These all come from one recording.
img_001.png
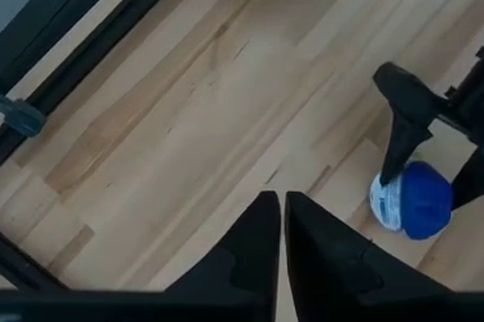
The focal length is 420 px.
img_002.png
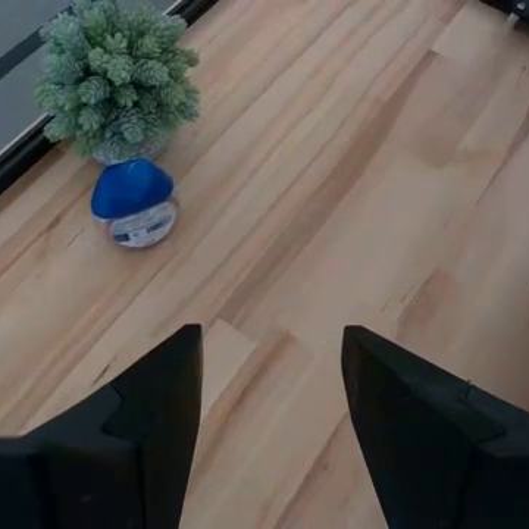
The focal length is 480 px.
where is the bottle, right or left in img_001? Right
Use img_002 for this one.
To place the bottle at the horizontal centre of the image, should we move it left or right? Right
